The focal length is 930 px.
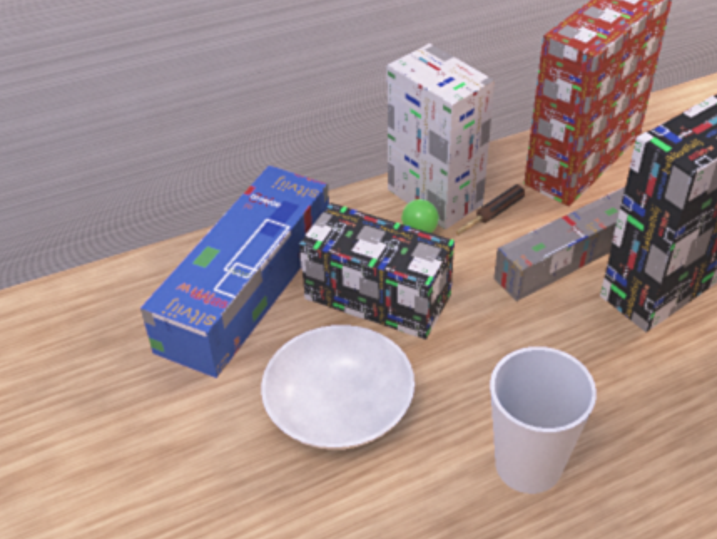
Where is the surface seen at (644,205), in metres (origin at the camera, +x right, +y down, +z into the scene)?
(0.258, -0.058, 0.819)

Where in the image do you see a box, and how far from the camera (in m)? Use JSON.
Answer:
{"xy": [438, 133], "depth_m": 0.930}

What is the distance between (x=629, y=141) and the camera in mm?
1091

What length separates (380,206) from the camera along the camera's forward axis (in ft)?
3.406

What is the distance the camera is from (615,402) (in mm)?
841

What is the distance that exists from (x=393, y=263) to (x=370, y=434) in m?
0.158

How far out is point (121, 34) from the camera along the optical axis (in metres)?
1.206

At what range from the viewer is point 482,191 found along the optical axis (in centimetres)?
101.9

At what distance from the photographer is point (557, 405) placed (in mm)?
778

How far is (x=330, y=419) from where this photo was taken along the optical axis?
0.834 metres

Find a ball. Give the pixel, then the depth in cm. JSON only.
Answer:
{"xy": [420, 215], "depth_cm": 97.4}

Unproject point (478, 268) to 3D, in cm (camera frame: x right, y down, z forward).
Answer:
(12.6, -0.1, 96.6)

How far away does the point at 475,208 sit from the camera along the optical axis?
3.374 ft
